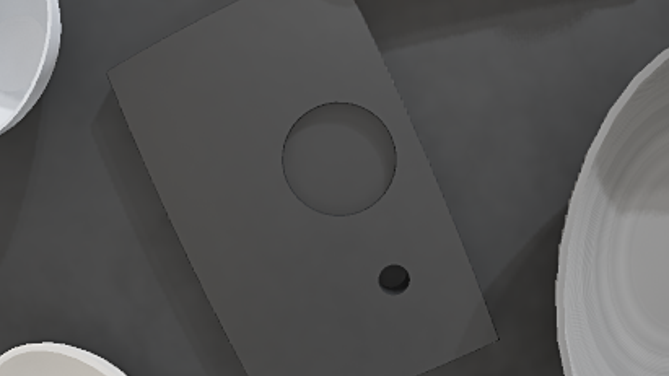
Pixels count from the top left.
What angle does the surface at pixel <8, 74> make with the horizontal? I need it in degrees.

0°

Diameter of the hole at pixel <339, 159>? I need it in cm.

4.2 cm

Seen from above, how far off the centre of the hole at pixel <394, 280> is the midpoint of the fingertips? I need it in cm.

3.0 cm

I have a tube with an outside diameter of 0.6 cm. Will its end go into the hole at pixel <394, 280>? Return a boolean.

true

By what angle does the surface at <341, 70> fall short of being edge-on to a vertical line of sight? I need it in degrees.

90°

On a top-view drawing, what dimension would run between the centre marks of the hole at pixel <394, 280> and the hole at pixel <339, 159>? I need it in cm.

4.9 cm

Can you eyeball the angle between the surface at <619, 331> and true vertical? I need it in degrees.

64°

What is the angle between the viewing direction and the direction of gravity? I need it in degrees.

4°

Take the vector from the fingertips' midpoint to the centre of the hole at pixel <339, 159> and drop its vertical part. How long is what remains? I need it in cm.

6.2 cm

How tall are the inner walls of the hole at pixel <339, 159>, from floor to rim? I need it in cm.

0.4 cm

